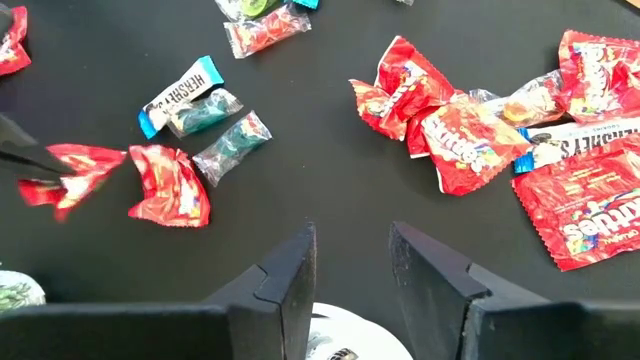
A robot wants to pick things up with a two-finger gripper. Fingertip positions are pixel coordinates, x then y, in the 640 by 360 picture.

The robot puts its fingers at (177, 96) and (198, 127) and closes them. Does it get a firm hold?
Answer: No

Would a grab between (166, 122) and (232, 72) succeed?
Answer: No

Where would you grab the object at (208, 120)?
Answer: [[169, 82], [206, 141]]

